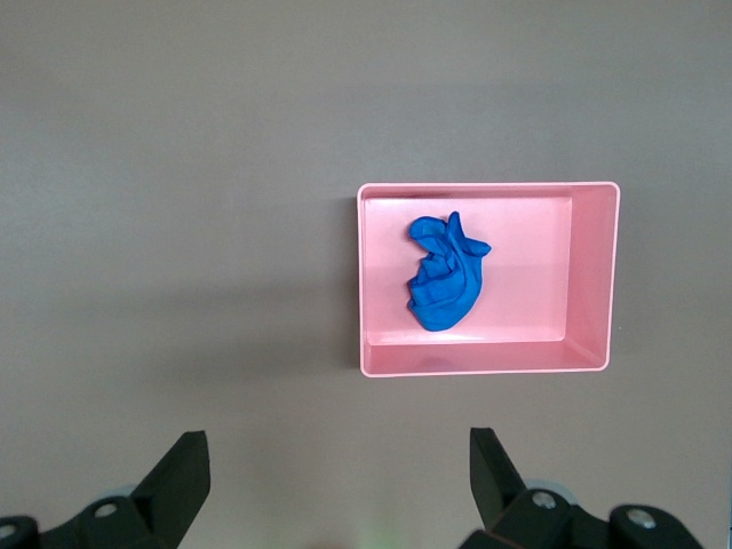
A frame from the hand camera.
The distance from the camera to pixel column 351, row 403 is 66.7 cm.
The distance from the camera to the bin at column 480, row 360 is 60.0 cm.
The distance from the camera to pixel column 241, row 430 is 66.9 cm.
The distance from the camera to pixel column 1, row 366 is 64.4 cm.
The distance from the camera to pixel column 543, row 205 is 63.0 cm.
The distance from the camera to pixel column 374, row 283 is 64.1 cm.
